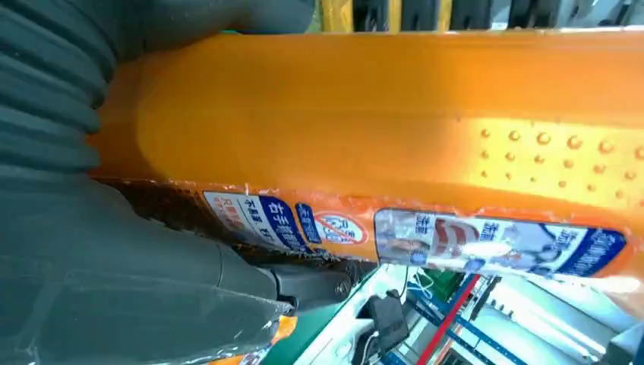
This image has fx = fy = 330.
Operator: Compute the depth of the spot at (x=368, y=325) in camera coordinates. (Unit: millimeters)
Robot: about 958mm
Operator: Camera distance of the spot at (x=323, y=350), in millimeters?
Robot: about 856mm
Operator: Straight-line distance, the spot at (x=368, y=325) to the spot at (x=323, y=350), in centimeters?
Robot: about 17.0cm
